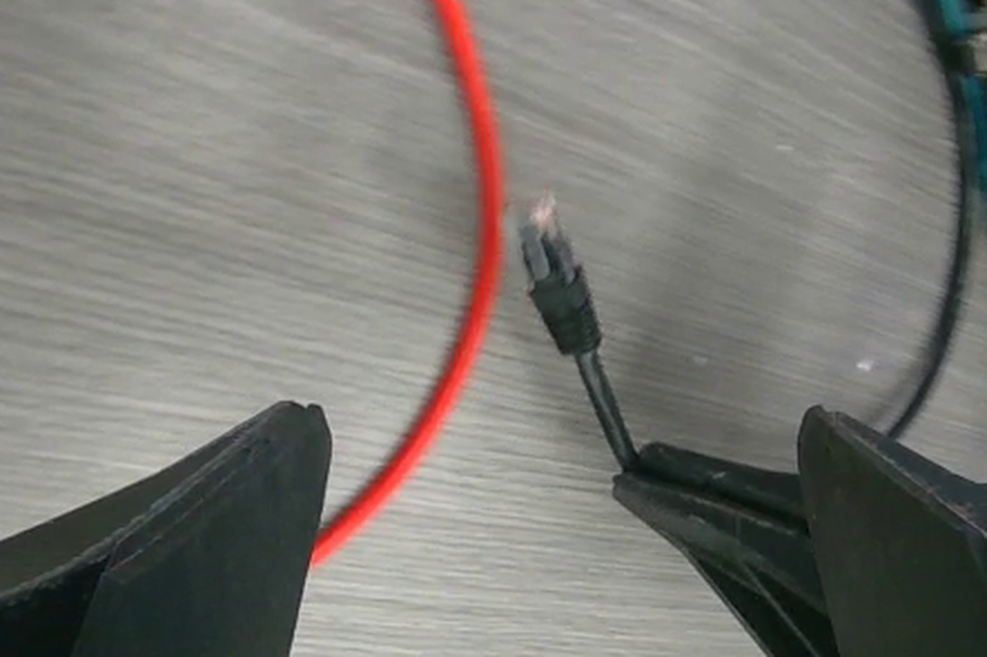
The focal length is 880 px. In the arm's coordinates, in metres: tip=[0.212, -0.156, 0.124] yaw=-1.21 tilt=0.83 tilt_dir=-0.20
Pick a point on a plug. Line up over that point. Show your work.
Plug: pixel (562, 281)
Going straight down, the gripper lands at: (367, 325)
Error right in the picture ≈ 0.031 m
Error up in the picture ≈ 0.017 m
Picture right, in the arm's axes = (cos(yaw), sin(yaw)) = (cos(-1.21), sin(-1.21)) = (0.353, -0.936)
Picture up, in the arm's axes = (-sin(yaw), cos(yaw)) = (0.936, 0.353)
Move = error right · picture right + error up · picture up = 0.031 · (0.353, -0.936) + 0.017 · (0.936, 0.353) = (0.027, -0.023) m
New position = tip + move = (0.212, -0.156) + (0.027, -0.023) = (0.239, -0.179) m
Length of the move = √(0.027² + (-0.023)²) = 0.035 m
Lined up to begin with (within 0.02 m)? 0.035 ≥ 0.02, so no
